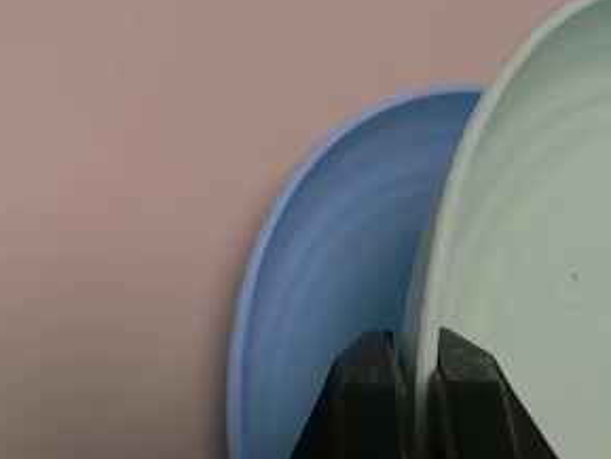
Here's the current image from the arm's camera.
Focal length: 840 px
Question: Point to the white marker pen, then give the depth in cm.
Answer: No white marker pen in view, so I can't say.

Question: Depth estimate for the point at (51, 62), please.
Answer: approx. 21.2 cm

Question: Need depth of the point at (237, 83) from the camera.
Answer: approx. 23.5 cm

